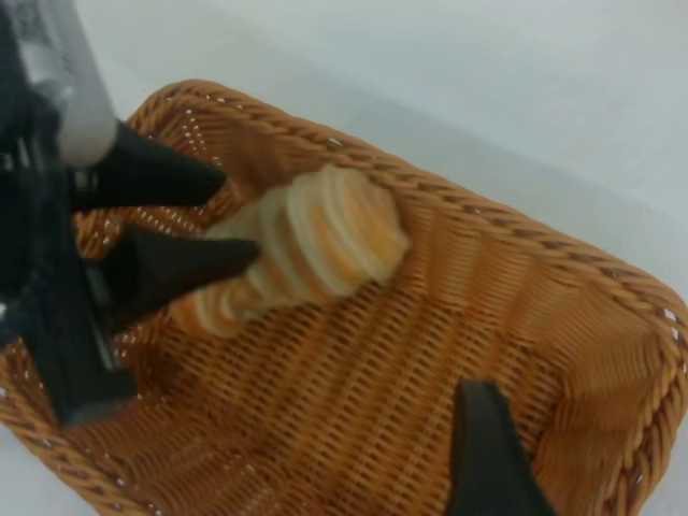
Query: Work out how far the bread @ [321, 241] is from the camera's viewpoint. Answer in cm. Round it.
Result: It's about 31 cm away.
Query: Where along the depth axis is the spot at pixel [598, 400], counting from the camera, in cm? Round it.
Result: 30 cm or so.
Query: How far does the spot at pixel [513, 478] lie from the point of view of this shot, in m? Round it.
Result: Somewhere near 0.09 m.
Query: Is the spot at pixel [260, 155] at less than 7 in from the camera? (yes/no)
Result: No
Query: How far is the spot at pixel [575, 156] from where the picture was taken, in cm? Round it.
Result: 38 cm or so.
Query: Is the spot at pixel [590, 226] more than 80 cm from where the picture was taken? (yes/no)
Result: No
